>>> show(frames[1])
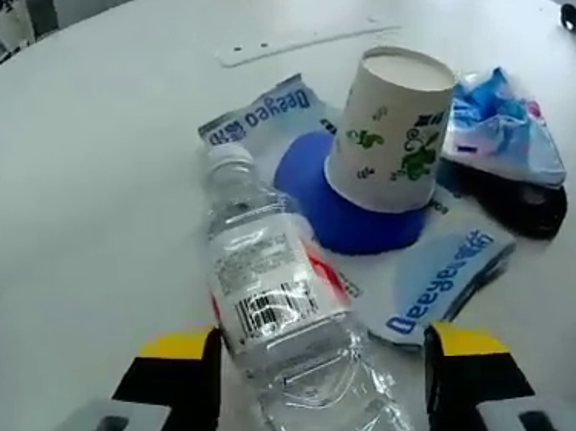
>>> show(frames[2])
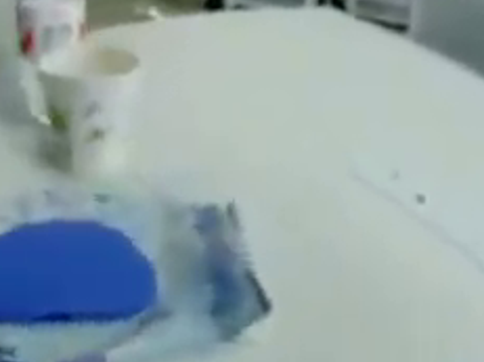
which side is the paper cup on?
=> left
